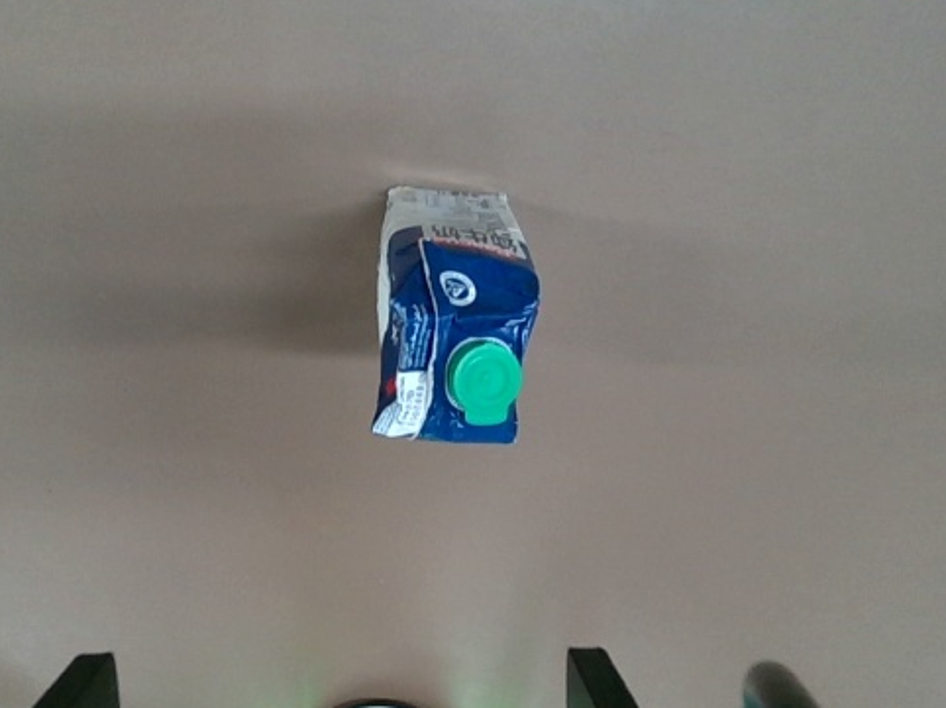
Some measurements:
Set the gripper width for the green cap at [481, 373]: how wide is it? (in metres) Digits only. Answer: 0.032
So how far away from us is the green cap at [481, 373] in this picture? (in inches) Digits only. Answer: 12.7
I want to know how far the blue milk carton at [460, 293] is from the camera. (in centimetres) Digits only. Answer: 32.9
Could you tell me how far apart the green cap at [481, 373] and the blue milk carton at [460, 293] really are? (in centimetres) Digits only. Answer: 3.6
